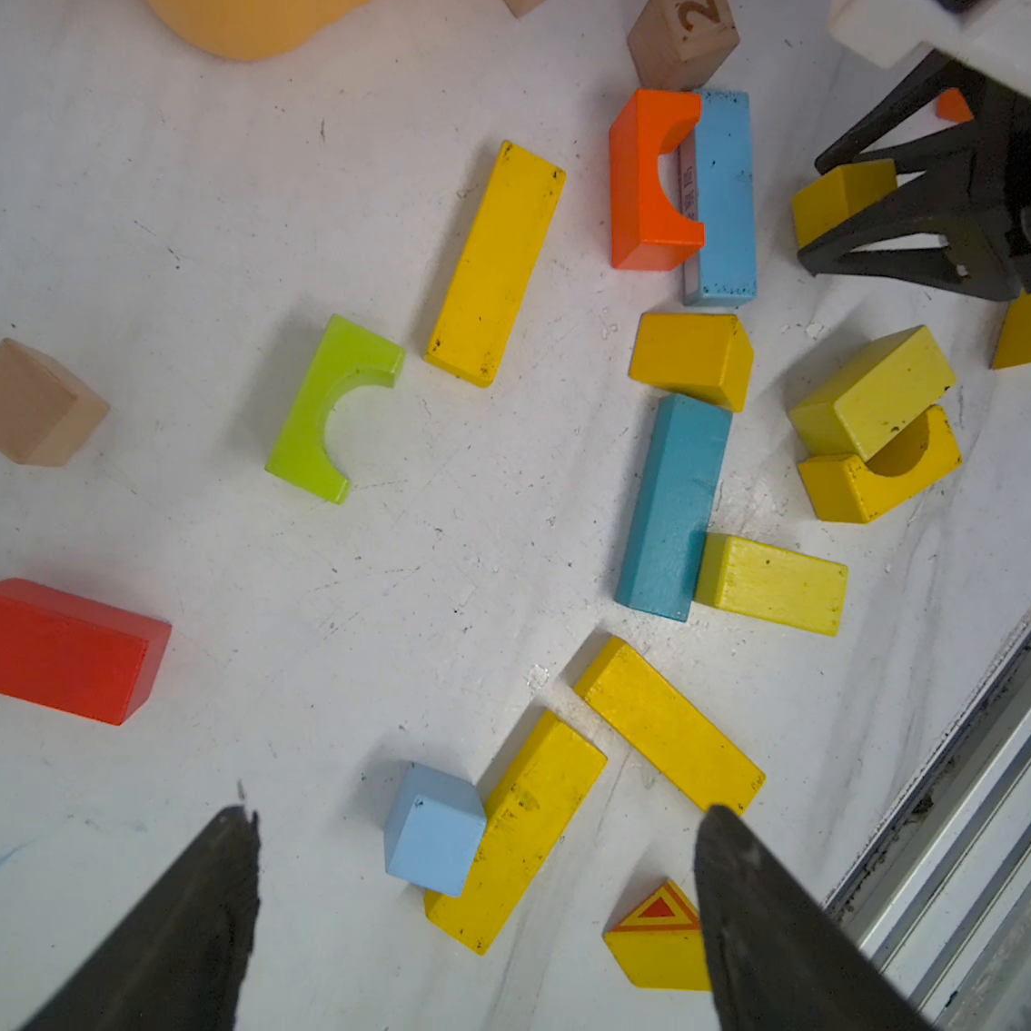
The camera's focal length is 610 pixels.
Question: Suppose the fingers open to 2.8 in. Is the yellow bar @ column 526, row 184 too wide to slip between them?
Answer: No.

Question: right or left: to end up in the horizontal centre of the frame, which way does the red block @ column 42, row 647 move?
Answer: right

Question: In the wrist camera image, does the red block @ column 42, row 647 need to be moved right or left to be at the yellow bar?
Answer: right

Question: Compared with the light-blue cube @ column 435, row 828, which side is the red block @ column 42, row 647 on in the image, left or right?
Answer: left

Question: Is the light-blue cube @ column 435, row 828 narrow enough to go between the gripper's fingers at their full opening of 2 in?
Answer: Yes.

